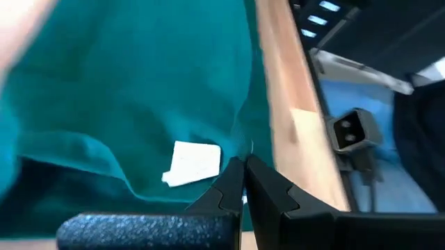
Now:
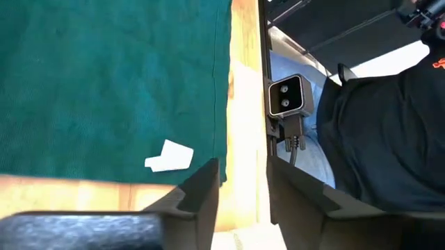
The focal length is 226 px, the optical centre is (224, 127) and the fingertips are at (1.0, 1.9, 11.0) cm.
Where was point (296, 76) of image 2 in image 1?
[355, 111]
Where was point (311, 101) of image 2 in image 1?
[375, 130]
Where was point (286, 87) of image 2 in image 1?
[346, 122]
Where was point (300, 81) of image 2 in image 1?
[359, 116]
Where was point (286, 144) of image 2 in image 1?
[362, 178]
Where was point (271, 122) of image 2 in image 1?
[340, 158]
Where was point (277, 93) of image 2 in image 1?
[339, 129]
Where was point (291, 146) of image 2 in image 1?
[368, 179]
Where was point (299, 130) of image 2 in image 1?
[370, 164]
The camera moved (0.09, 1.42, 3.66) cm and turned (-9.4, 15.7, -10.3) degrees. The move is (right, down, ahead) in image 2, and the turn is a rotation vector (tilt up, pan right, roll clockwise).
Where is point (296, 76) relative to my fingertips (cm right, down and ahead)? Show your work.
In image 1: (355, 111)
Lens distortion: small
Corrected for the turn = (355, 111) rotated by (9.4, -15.7, 10.3) degrees = (287, 93)
Parallax in y = 93 - 76 = 17 px
Pixels from centre = 93 - 127 = -34 px
Depth = (focal length * move down - pixels from centre * move ahead) / parallax = (226 * 1.42 - (-34) * 3.66) / 17 = (320.92 - (-124.44)) / 17 = 445.36 / 17 = 26.2 cm
Right of the camera = (x - centre x) * depth / focal length = (296 - 224) * 26.2 / 226 = 8.3 cm
Down from the camera = (y - centre y) * depth / focal length = (76 - 127) * 26.2 / 226 = -5.9 cm
From the fingertips = (right, down, depth) - fingertips = (8.3, -5.9, 26.2) - (1.0, 1.9, 11.0) = (7.3, -7.8, 15.2) cm
Between the fingers? no
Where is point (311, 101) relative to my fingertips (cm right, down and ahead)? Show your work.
In image 1: (375, 130)
Lens distortion: small, but the parallax is too slight for a reliable depth
Depth by eye: about 26.1 cm
Right of the camera = (x - centre x) * depth / focal length = (311 - 224) * 26.1 / 226 = 10.0 cm
Down from the camera = (y - centre y) * depth / focal length = (101 - 127) * 26.1 / 226 = -3.0 cm
From the fingertips = (right, down, depth) - fingertips = (10.0, -3.0, 26.1) - (1.0, 1.9, 11.0) = (9.0, -4.9, 15.1) cm
Between the fingers? no
